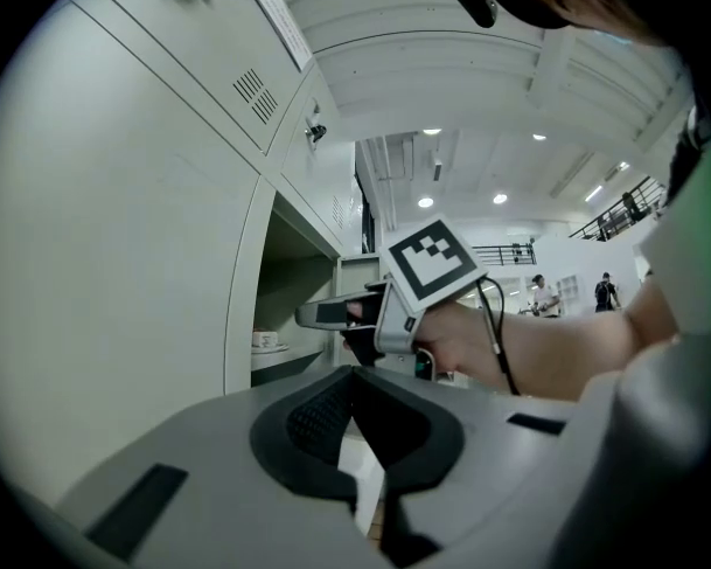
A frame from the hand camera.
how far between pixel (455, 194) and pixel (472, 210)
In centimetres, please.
87.9 centimetres.
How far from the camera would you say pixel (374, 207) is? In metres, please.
5.585 metres.
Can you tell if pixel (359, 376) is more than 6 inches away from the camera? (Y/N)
N.
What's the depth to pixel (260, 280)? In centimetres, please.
54.3 centimetres.
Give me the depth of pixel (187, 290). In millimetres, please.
96 millimetres.
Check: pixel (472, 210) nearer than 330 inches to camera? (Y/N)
Y.
